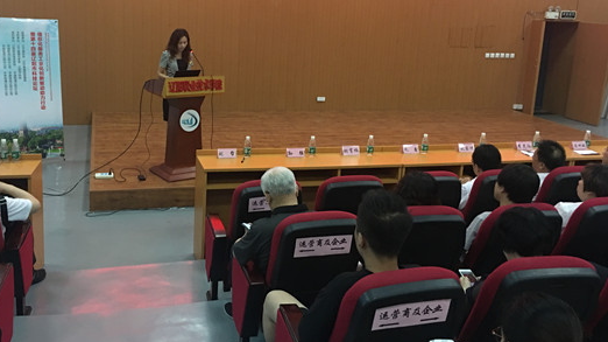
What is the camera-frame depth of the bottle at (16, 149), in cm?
485.5
